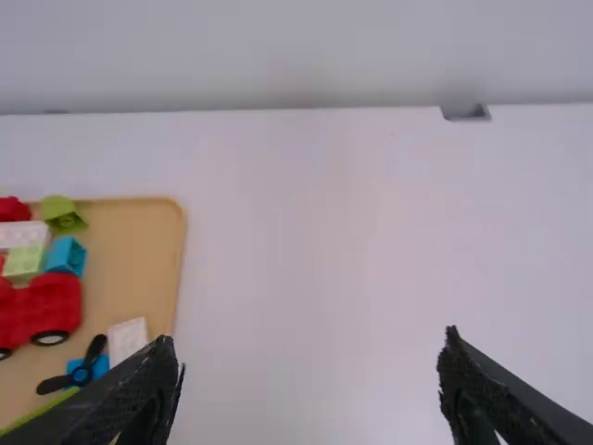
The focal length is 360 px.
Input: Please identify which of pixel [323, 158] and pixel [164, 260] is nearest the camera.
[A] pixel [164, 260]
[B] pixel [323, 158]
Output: A
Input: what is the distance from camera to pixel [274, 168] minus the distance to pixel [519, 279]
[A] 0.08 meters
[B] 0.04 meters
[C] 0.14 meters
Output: A
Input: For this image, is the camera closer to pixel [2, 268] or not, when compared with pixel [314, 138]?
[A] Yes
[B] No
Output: A
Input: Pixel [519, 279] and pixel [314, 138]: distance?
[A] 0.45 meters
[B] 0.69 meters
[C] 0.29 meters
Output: C
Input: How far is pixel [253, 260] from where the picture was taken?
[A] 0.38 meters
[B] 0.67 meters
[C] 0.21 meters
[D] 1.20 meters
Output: A
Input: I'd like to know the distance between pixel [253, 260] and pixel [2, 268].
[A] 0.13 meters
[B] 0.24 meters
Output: B
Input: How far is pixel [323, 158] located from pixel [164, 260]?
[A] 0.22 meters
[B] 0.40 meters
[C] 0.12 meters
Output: A
